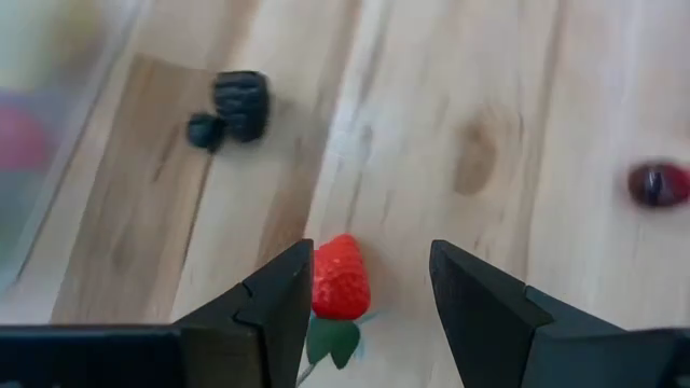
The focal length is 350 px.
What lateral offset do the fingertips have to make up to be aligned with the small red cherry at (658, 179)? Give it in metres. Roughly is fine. From here, 0.12 metres to the right.
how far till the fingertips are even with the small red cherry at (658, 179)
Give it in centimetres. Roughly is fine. Still 5 centimetres.
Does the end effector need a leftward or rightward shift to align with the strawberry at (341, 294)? Confirmed: left.
